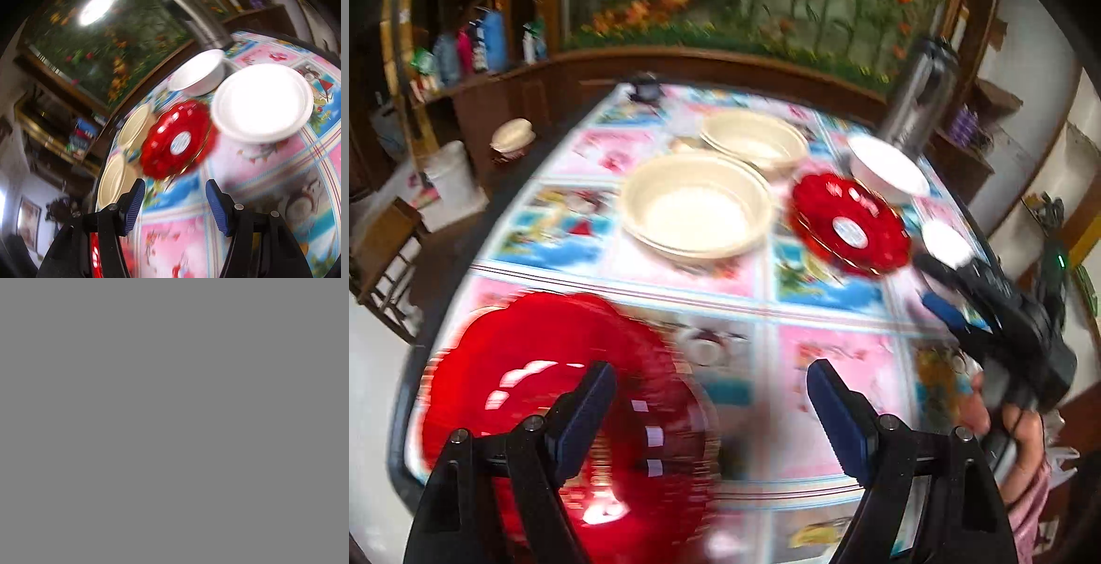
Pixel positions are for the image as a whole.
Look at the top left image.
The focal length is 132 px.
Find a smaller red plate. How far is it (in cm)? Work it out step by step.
Pixel: (179, 139)
Opposite edges: (145, 174), (205, 104)
Apparent size = √((205 − 145)² + (174 − 104)²) = 92 px
True size ≈ 16.8 cm
Depth = focal length × true size / apparent size = 132 × 16.8 / 92 = 24.1 cm
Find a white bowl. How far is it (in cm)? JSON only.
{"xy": [196, 72], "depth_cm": 30.2}
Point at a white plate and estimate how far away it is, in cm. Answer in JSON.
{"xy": [262, 102], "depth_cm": 15.1}
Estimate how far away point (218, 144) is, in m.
0.18
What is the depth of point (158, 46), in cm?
95.8
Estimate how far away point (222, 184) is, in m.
0.15
